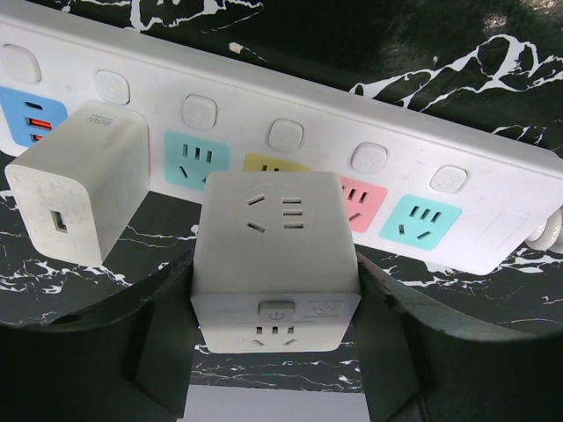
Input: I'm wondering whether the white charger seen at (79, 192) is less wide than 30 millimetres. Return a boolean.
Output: false
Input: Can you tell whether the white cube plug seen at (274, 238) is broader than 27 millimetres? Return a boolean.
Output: true
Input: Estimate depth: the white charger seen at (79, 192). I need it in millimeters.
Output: 128 millimetres
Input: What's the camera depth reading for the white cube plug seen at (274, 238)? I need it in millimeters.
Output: 125 millimetres
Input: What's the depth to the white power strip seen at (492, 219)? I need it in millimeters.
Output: 181 millimetres
